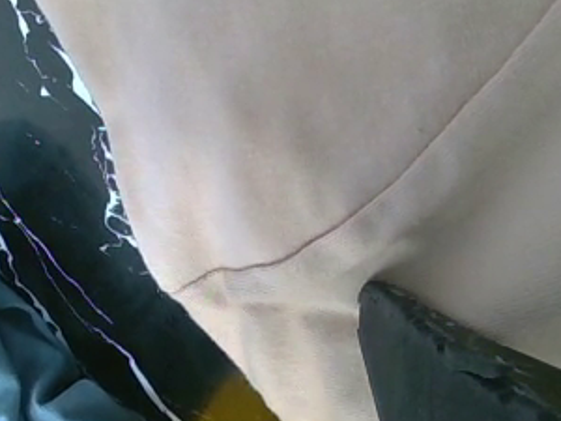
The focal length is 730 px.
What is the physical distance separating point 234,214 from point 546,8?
0.075 metres

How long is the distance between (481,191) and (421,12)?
0.031 m

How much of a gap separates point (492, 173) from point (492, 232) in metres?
0.011

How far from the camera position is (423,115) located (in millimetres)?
122

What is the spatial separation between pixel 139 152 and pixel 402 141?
0.066 metres

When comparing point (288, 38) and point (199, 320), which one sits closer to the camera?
point (288, 38)

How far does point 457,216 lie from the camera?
12.8 centimetres

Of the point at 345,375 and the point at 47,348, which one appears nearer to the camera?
the point at 345,375

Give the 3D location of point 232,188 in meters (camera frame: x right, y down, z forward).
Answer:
(-0.010, -0.005, 0.153)

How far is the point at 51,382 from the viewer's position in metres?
0.255

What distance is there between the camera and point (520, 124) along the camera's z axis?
11.4 centimetres

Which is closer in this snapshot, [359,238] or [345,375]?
[359,238]

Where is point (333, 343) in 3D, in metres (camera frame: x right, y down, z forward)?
(0.011, 0.028, 0.161)

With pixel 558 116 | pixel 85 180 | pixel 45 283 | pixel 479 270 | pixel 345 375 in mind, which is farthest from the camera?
pixel 45 283

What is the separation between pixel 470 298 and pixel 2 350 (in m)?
0.179

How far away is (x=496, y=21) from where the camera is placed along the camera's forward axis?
4.28 inches

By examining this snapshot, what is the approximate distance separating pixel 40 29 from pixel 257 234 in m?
0.076

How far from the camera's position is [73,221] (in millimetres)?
220

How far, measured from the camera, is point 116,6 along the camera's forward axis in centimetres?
14.6

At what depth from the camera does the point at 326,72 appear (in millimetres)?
128

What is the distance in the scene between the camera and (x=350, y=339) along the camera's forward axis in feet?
0.518

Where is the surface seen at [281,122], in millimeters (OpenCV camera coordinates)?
(0, -16, 138)

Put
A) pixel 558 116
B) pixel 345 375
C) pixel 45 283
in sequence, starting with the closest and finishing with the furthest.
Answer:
pixel 558 116 < pixel 345 375 < pixel 45 283
